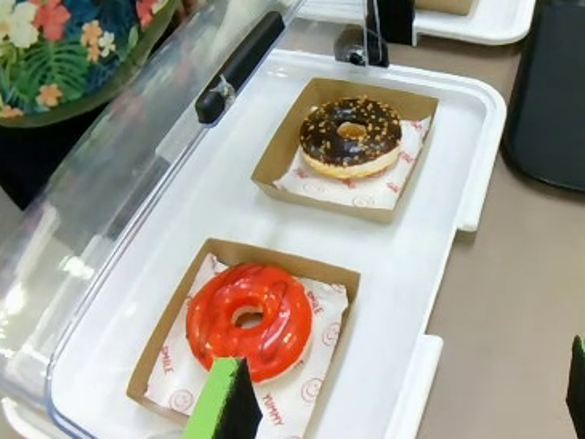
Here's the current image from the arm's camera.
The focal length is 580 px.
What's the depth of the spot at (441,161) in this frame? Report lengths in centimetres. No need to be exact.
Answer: 51 cm.
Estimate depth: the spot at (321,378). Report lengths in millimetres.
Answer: 404 mm.
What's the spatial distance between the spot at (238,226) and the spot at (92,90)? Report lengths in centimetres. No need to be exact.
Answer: 31 cm.
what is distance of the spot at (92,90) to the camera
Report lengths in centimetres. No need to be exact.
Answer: 68 cm.
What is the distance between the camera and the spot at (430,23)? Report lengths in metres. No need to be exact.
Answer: 0.61 m.
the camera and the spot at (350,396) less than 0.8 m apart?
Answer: Yes.
